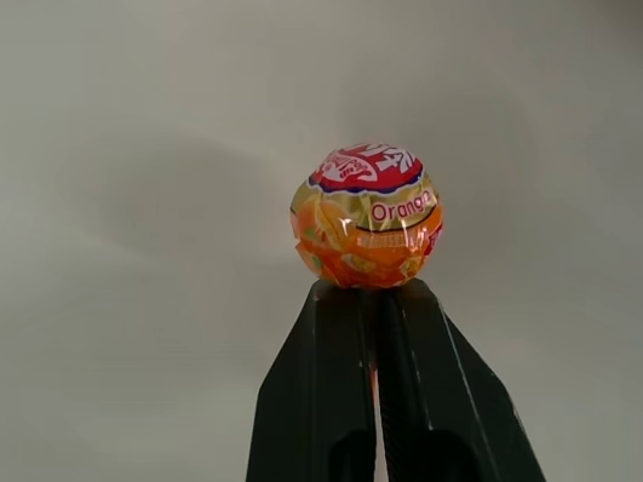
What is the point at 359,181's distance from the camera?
0.081m

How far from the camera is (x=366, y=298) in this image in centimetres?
8.4

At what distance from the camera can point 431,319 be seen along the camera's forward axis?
0.074 m

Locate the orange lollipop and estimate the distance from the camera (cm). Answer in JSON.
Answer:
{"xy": [367, 218], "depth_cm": 7.9}

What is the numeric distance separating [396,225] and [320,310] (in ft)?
0.062

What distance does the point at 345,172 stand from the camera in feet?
0.273

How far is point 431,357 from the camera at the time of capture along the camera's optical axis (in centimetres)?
6.7

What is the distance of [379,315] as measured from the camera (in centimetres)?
8.3

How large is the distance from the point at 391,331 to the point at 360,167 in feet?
0.094

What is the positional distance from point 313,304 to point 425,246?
0.071 ft

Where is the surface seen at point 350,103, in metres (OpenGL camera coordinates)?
(0.008, 0.037, -0.129)

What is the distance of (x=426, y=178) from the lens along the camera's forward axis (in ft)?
0.284

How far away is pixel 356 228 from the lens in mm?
79

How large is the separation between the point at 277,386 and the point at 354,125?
3.25 inches

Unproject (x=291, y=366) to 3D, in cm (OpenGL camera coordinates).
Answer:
(-0.4, -1.8, -6.8)
